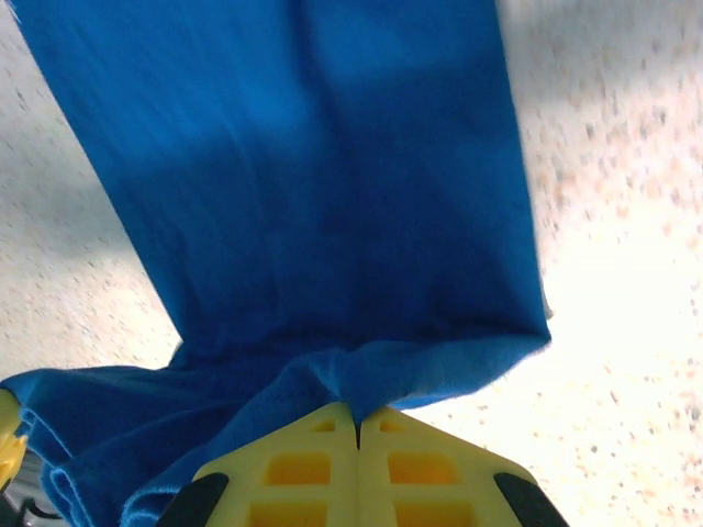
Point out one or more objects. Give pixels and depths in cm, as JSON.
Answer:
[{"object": "hem", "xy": [472, 369], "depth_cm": 15.5}]

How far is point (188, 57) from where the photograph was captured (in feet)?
0.601

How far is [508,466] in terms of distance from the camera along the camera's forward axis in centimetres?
6.5

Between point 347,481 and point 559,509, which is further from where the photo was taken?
point 559,509

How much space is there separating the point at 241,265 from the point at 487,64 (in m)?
0.146

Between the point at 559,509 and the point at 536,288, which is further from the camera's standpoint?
the point at 559,509

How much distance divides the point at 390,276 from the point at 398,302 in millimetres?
12

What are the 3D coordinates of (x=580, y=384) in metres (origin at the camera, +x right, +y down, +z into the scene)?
(0.093, 0.048, 0.174)

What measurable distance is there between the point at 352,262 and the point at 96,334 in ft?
0.766

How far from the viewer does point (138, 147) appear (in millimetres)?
219

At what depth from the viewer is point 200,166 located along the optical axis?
20.8 cm

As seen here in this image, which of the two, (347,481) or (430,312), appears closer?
(347,481)

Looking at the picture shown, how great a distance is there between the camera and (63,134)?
0.240 meters

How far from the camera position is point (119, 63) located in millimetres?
200

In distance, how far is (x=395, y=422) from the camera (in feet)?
0.266

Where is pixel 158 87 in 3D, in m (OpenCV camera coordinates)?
(-0.090, -0.083, 0.197)

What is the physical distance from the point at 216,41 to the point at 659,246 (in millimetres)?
182

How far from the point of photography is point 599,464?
0.612 feet
